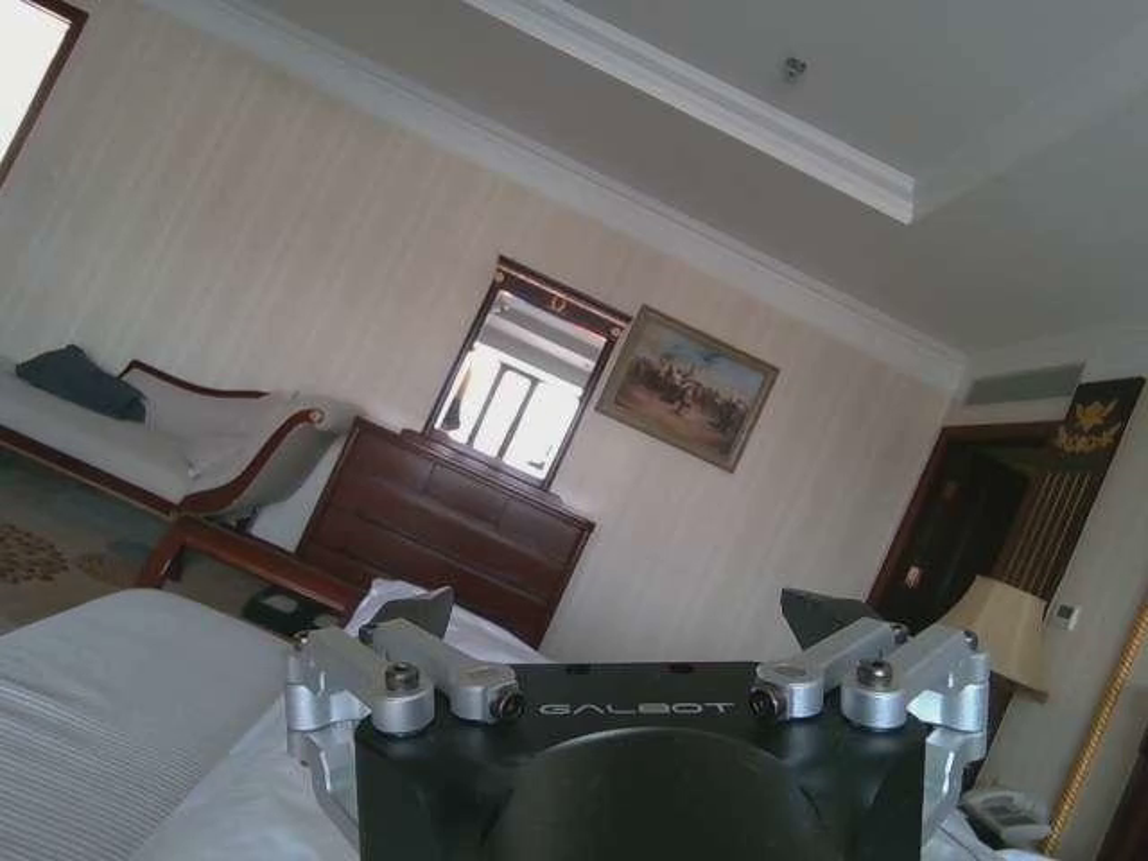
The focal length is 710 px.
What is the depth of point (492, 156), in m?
3.566
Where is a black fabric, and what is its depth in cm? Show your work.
Position in the image: (61, 372)
Opposite edges: (76, 402), (93, 363)
Apparent size = √((93 - 76)² + (402 - 363)²) = 43 px
True size ≈ 19.5 cm
Depth = focal length × true size / apparent size = 710 × 19.5 / 43 = 322.0 cm
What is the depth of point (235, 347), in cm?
346.3
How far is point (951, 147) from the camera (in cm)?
249.0
